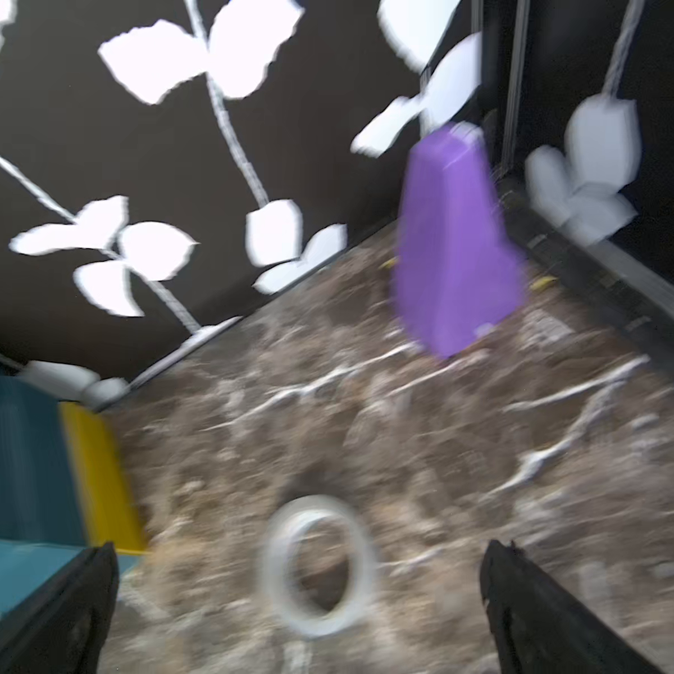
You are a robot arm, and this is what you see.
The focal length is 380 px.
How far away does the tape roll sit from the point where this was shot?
34.4 cm

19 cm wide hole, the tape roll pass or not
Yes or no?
Yes

